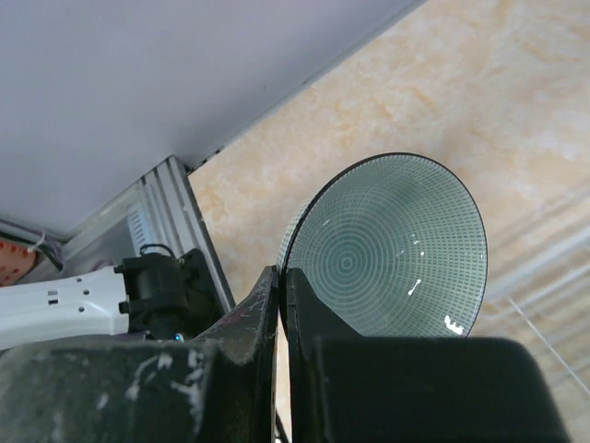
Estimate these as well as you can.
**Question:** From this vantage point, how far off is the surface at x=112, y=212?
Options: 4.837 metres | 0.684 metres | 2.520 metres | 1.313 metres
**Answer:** 0.684 metres

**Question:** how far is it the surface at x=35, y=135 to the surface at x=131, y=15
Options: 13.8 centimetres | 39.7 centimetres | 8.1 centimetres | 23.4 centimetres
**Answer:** 23.4 centimetres

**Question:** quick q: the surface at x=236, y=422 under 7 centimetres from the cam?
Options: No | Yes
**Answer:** Yes

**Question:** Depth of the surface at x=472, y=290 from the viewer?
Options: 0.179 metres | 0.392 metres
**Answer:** 0.179 metres

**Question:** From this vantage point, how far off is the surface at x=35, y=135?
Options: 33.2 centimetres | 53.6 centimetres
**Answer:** 53.6 centimetres

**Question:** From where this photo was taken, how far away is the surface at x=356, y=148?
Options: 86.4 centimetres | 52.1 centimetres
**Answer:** 52.1 centimetres

